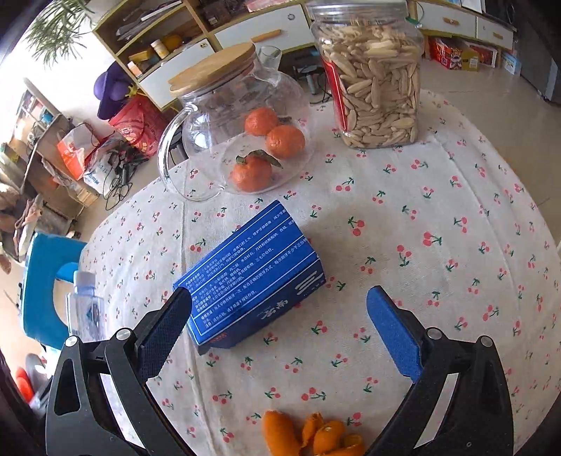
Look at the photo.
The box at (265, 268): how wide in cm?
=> Around 6.9 cm across.
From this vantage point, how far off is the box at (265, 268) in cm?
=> Looks like 13.9 cm.
